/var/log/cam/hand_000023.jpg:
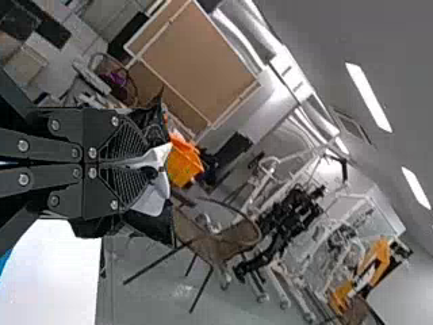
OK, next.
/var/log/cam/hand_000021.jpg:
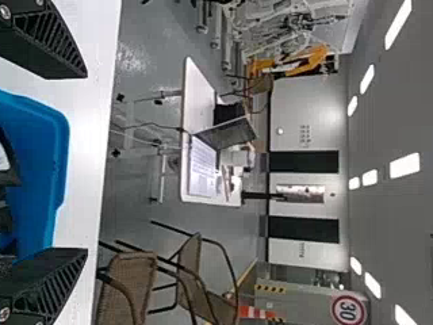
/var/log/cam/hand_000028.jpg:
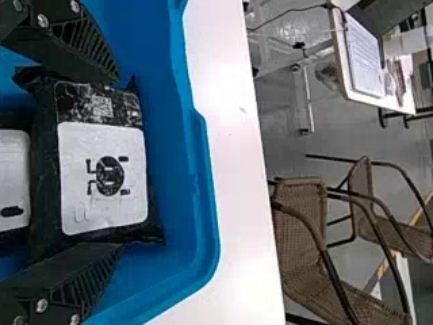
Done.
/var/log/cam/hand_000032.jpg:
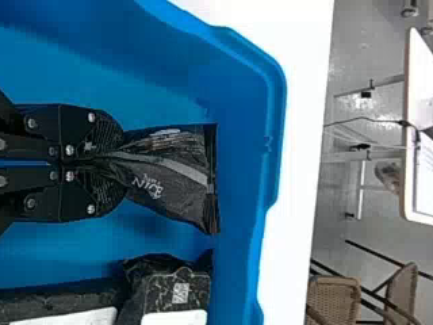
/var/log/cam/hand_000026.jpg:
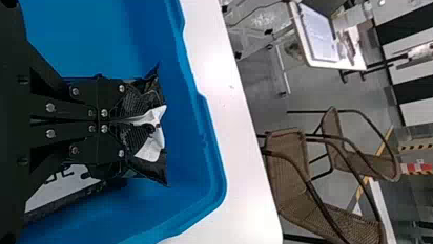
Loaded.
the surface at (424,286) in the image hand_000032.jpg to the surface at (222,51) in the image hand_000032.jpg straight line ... 4.34 m
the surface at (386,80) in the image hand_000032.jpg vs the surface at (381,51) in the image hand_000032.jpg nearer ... the surface at (386,80) in the image hand_000032.jpg
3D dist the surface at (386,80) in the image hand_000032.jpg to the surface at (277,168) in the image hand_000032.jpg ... 1.00 m
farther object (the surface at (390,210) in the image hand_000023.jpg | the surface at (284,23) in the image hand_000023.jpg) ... the surface at (390,210) in the image hand_000023.jpg
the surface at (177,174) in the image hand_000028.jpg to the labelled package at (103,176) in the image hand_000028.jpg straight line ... 0.05 m
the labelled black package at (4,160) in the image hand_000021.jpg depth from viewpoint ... 0.32 m
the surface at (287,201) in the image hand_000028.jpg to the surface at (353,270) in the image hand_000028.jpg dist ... 2.12 m
